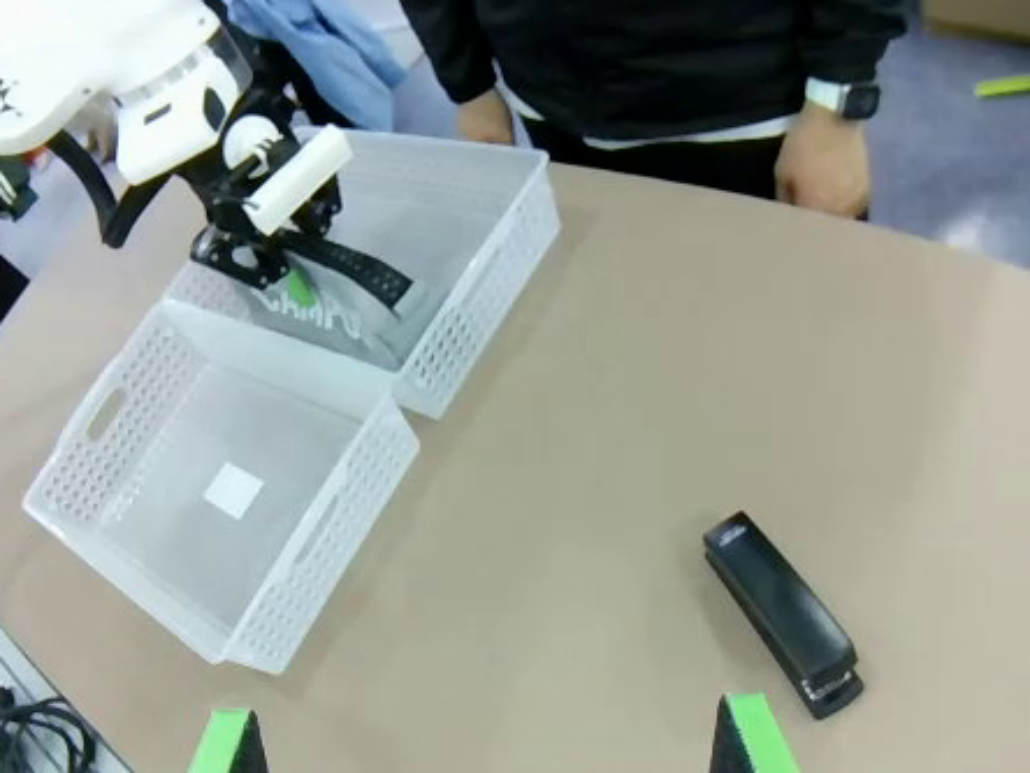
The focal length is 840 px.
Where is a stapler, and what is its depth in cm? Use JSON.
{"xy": [782, 609], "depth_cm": 40.6}
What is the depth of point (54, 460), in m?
0.652
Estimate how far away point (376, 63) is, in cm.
217.8
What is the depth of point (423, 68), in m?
2.442
